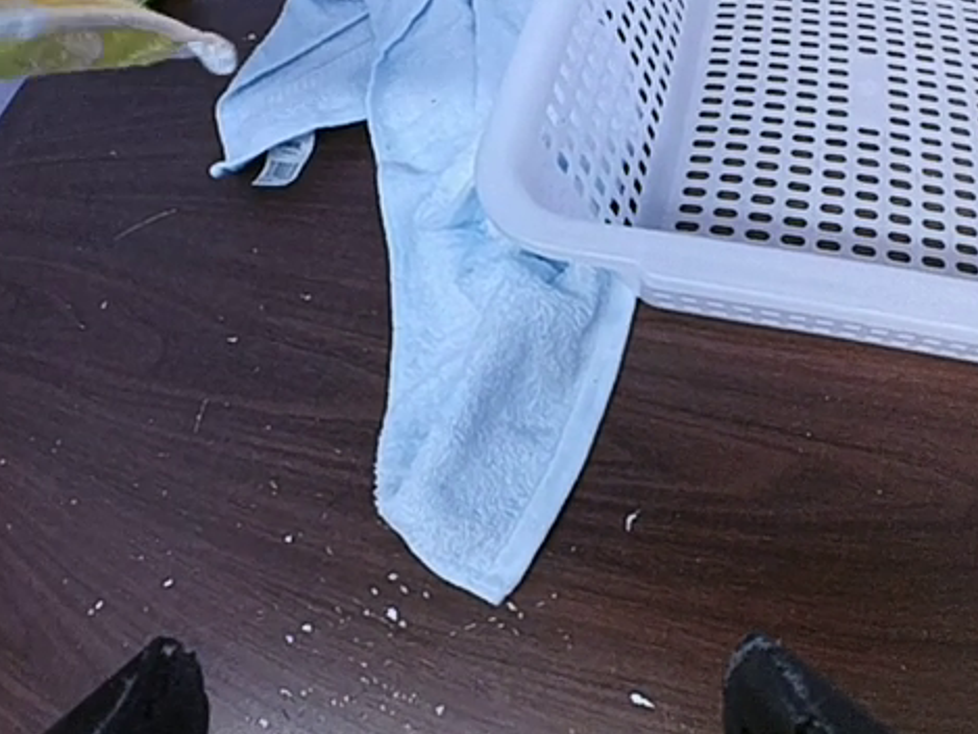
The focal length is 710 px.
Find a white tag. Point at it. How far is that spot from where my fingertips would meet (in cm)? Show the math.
Where the fingertips would meet: at (459, 683), depth ≈ 9.2 cm
White tag: at (286, 161), depth ≈ 41.7 cm
Ahead = object depth − fingertip depth = 41.7 − 9.2 = 32.5 cm
Right of the fingertips ≈ -10.0 cm
Down from the fingertips ≈ -14.1 cm
Straight-line distance = √(ahead² + right² + down²) = √(32.5² + (-10.0)² + (-14.1)²) = 36.8 cm
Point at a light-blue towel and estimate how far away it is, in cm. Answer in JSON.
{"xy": [393, 38], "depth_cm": 40.4}
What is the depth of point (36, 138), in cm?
57.8
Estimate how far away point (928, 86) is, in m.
0.282
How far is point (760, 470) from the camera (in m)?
0.244
